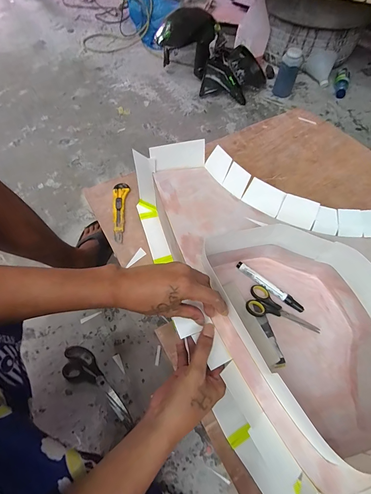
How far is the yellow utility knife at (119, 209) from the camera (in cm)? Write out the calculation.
Edges: (125, 183), (116, 242)
Real size across the view ≈ 14.5 cm
Apparent size = √((125 − 116)² + (242 − 183)²) = 60 px
Focal length ≈ 260 px
Distance from the camera = focal length × real size / apparent size = 260 × 14.5 / 60 = 62.8 cm
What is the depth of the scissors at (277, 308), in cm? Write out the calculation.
Edges: (252, 285), (316, 333)
Real size across the view ≈ 14.7 cm
Apparent size = √((316 − 252)² + (333 − 285)²) = 80 px
Distance from the camera = focal length × real size / apparent size = 260 × 14.7 / 80 = 47.8 cm
